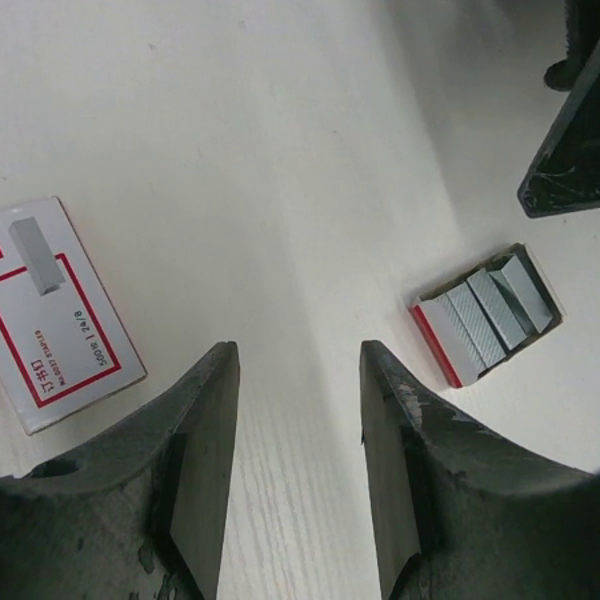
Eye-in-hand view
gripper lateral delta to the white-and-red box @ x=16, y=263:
8.9 cm left
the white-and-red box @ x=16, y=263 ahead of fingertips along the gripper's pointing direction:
4.0 cm
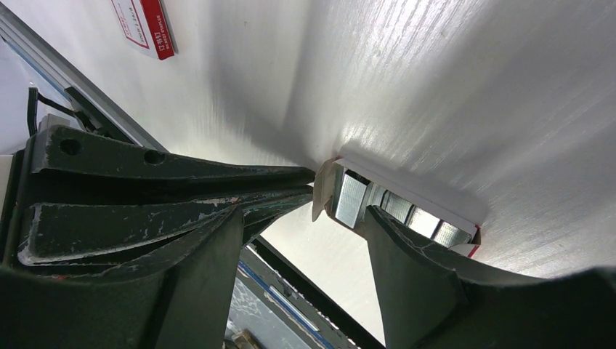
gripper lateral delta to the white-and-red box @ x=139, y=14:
9.0 cm left
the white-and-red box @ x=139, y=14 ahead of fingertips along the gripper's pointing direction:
9.5 cm
